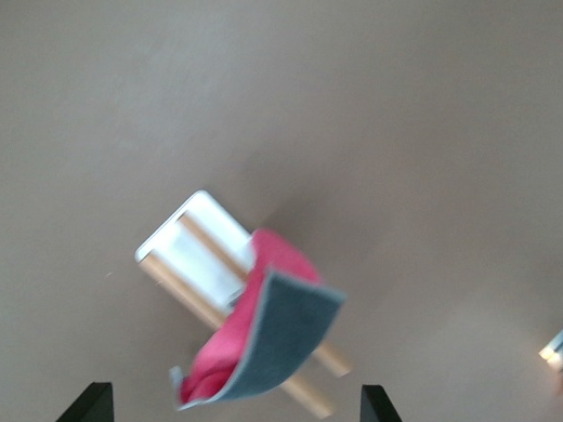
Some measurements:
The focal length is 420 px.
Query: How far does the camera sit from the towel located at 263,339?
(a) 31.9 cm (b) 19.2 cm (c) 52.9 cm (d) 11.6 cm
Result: (a)
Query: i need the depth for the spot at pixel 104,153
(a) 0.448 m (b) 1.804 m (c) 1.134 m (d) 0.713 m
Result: (a)
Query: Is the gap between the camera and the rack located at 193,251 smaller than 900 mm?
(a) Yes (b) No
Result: (a)
